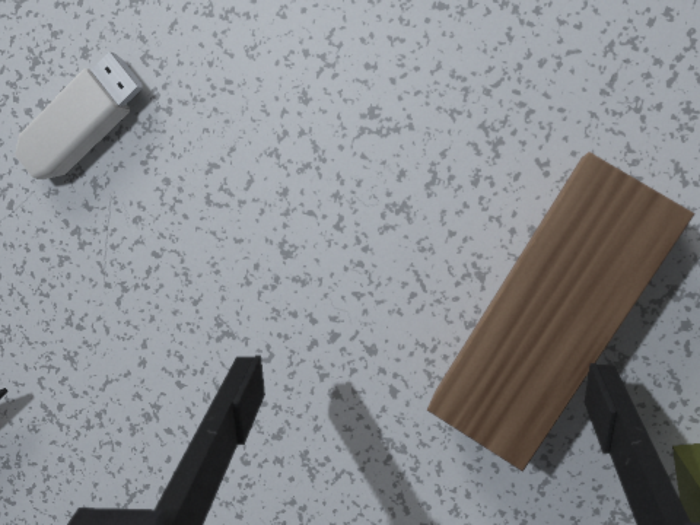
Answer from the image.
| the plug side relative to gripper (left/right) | left |
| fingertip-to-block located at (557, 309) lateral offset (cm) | right 3 |
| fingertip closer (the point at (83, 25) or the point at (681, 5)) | point at (681, 5) |
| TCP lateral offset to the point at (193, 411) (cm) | left 8 |
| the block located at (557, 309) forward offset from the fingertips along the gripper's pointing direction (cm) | 1 |
